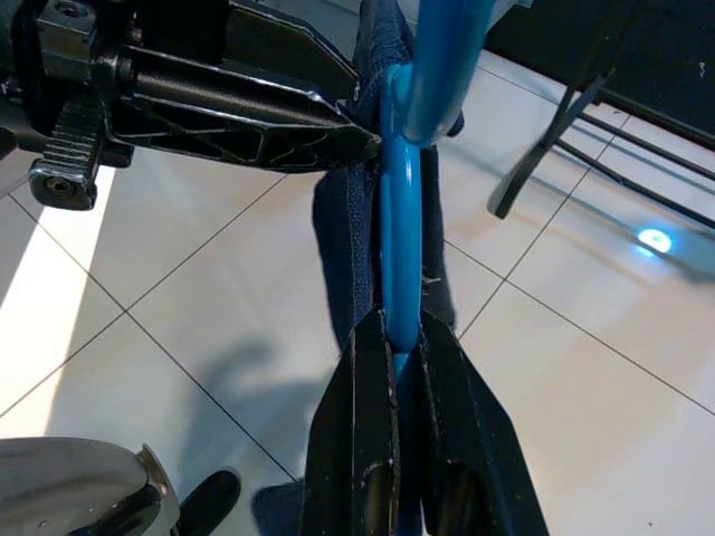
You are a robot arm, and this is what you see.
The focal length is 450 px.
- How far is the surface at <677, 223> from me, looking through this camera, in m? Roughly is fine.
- About 0.92 m.
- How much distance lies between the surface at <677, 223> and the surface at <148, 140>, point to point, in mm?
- About 1072 mm.
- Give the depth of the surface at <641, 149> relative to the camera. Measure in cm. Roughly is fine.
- About 101 cm.
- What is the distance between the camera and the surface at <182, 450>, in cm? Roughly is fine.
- About 77 cm.
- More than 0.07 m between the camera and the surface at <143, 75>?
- Yep.
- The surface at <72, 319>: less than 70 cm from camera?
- Nope.
